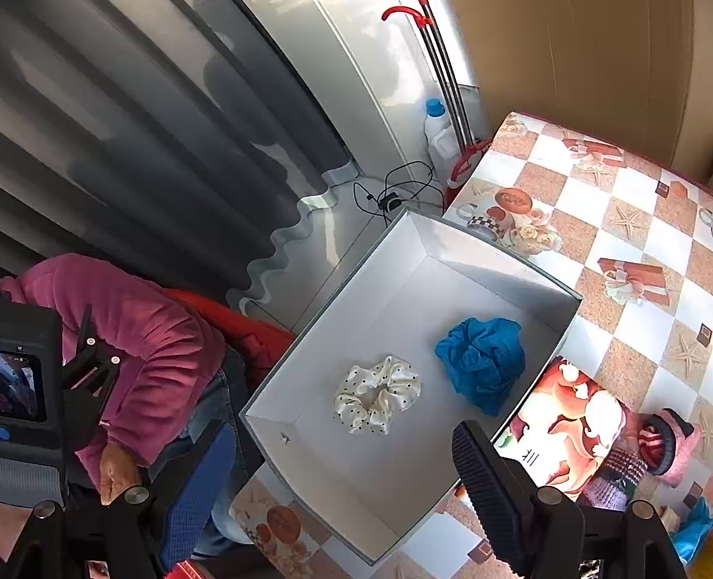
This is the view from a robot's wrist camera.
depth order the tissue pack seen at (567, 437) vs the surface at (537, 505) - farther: tissue pack seen at (567, 437)
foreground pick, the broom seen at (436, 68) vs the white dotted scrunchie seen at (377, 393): white dotted scrunchie
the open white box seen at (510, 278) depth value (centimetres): 32.9
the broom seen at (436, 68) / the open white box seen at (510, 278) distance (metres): 0.645
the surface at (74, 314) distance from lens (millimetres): 399
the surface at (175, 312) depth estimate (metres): 0.527
